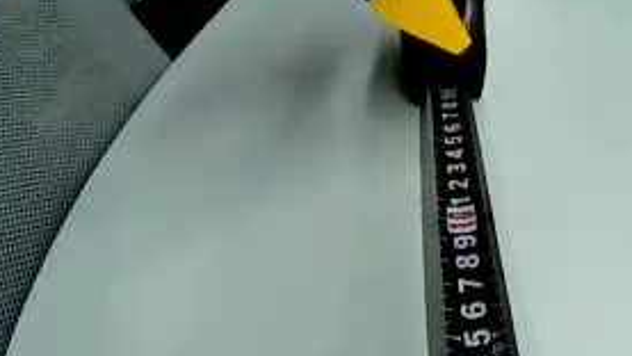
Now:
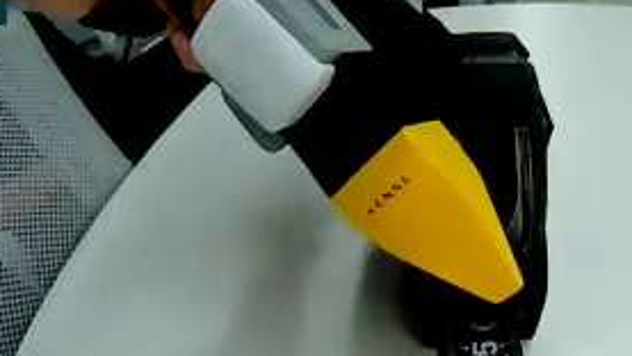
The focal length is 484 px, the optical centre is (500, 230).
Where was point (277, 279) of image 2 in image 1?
[308, 96]
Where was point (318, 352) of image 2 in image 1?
[341, 124]
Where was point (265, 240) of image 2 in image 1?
[297, 79]
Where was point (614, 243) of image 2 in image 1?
[538, 63]
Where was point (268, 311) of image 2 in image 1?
[303, 111]
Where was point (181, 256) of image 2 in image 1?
[231, 97]
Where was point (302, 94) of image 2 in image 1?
out of view
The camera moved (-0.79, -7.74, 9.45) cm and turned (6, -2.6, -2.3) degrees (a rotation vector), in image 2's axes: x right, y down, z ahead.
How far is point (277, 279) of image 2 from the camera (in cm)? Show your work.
In image 1: (308, 96)
Lens distortion: too large to triangulate
Depth by eye ≈ 18.6 cm
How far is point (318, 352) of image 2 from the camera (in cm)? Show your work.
In image 1: (341, 124)
Lens distortion: too large to triangulate
Depth by eye ≈ 16.0 cm
